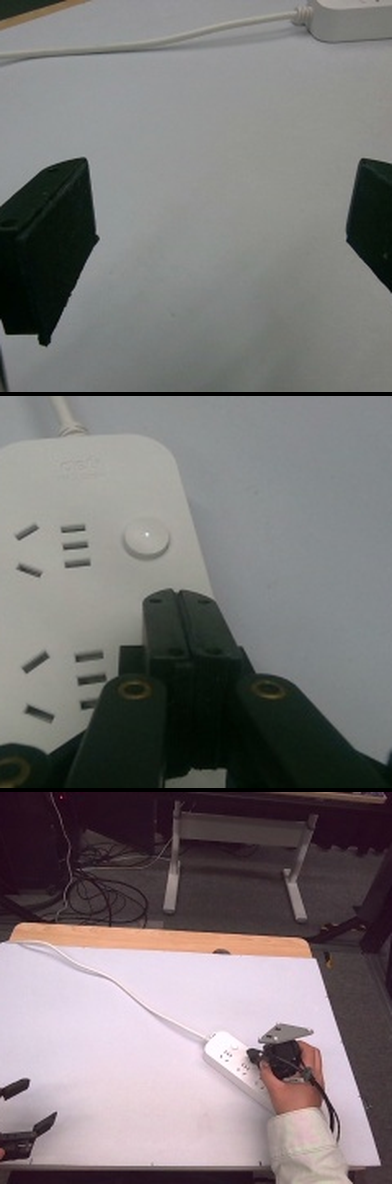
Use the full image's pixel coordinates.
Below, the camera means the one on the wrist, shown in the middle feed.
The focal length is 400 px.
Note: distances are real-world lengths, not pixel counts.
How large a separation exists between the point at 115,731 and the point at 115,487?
0.091m

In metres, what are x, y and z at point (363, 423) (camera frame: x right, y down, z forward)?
(0.084, -0.086, 0.222)

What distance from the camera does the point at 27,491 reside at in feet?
0.399

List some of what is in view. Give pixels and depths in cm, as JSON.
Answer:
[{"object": "round switch button", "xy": [143, 539], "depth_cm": 12.2}]

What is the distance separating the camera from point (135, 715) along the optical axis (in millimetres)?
63

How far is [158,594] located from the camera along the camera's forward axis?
0.360 feet

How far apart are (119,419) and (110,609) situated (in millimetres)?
115

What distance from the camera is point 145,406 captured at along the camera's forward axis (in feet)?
0.635

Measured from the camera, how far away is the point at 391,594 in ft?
0.581

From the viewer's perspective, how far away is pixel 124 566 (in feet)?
0.386

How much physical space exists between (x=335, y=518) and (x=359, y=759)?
146mm

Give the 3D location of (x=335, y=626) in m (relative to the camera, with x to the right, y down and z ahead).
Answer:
(0.052, 0.013, 0.164)

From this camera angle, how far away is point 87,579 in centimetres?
11.3

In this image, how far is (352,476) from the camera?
0.665 ft

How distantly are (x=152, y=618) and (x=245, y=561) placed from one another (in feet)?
0.294

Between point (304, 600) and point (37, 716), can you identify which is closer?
point (37, 716)

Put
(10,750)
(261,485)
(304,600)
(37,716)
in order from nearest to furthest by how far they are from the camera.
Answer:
(10,750) → (37,716) → (304,600) → (261,485)

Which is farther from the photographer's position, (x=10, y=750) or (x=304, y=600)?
(x=304, y=600)
